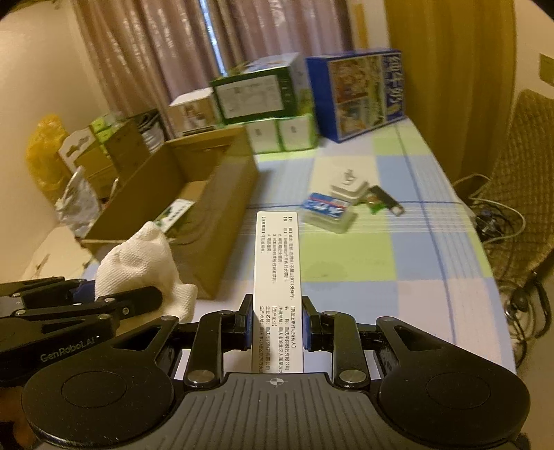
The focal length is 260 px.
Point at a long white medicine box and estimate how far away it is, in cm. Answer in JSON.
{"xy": [279, 277], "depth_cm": 13.0}
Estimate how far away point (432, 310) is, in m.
0.291
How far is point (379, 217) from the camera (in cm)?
43.0
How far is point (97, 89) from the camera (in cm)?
145.2
